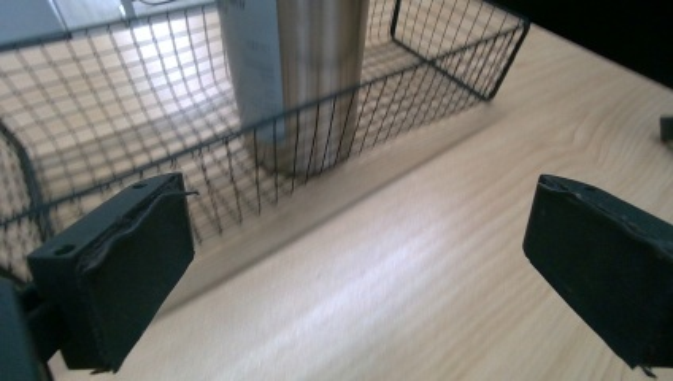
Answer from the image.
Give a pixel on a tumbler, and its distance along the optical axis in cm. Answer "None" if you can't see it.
x=318, y=72, 20 cm
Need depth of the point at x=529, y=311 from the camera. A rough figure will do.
About 20 cm.
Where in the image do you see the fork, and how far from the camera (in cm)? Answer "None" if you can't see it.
None
